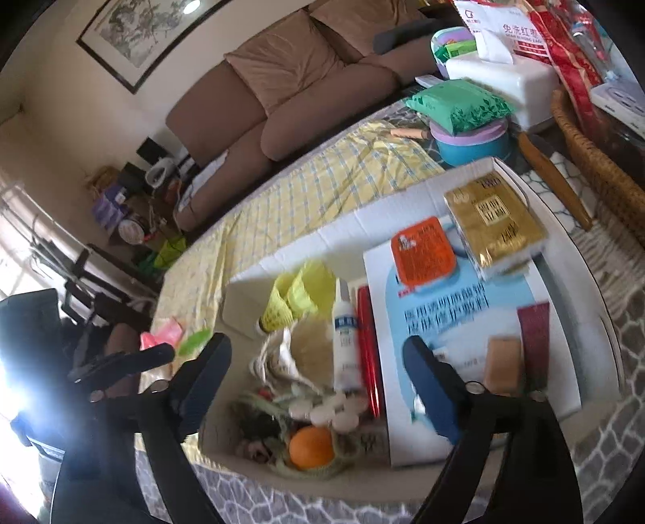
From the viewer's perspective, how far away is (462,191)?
0.509ft

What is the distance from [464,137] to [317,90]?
3.148 feet

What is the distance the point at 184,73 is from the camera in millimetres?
1071

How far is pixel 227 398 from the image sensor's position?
217 millimetres

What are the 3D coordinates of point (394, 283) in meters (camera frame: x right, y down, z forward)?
(0.060, 0.012, 0.188)

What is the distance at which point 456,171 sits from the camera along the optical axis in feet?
0.52

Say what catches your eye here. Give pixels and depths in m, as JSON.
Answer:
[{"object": "flat pale-blue printed carton", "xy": [463, 322], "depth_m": 0.141}, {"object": "gold packet", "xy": [496, 219], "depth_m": 0.131}, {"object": "orange-lidded tub", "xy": [423, 251], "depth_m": 0.165}, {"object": "white feather shuttlecocks", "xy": [298, 355], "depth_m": 0.188}, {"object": "orange ball", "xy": [311, 447], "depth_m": 0.141}, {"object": "blue label", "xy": [346, 334], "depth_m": 0.192}]

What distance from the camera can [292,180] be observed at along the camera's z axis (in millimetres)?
481

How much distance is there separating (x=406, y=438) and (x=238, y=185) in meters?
1.06

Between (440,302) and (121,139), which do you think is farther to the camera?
(121,139)

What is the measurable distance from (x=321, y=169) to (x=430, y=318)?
0.36m

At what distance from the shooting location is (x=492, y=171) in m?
0.15

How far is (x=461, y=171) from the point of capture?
0.16 metres

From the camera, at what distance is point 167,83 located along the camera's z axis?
1.08m

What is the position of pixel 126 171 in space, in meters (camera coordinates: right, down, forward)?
(-1.389, -0.699, 1.313)

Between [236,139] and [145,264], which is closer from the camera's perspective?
[236,139]

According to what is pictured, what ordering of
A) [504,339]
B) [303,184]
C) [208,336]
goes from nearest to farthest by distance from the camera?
[504,339]
[208,336]
[303,184]

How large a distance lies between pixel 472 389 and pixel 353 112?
0.98m
